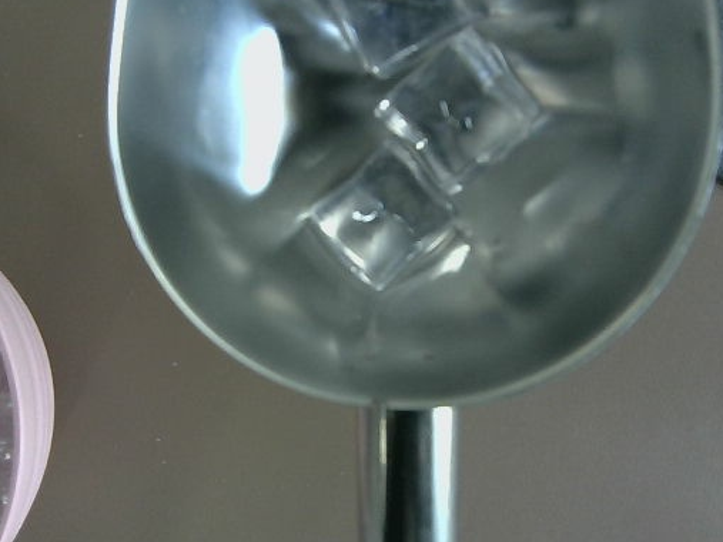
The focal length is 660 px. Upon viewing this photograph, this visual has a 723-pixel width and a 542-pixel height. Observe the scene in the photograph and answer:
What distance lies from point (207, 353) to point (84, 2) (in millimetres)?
196

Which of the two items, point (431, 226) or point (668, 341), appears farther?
point (668, 341)

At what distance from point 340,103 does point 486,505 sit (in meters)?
0.267

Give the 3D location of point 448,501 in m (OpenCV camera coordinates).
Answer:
(0.012, 0.032, 0.093)

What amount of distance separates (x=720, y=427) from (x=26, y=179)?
0.376 m

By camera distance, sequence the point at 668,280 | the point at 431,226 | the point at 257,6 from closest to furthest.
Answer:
the point at 431,226 < the point at 257,6 < the point at 668,280

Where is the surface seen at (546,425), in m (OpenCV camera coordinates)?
(0.093, 0.078, 0.335)

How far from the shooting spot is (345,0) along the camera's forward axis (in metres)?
0.129

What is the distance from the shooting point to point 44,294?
1.103ft

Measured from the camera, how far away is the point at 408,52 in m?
0.122

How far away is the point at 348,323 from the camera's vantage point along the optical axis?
111 millimetres

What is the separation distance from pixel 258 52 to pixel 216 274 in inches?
1.77

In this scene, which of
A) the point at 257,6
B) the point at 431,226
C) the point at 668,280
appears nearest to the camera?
the point at 431,226

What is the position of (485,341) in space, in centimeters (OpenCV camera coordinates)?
(2.0, 1.1, 10.8)

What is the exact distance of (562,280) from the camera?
106mm

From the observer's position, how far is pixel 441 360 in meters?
0.103

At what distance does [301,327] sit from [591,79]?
0.066 metres

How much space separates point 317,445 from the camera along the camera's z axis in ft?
1.097

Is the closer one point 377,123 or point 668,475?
point 377,123

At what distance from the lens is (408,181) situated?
0.112 m

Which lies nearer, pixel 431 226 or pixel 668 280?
pixel 431 226

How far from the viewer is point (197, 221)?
0.115 metres
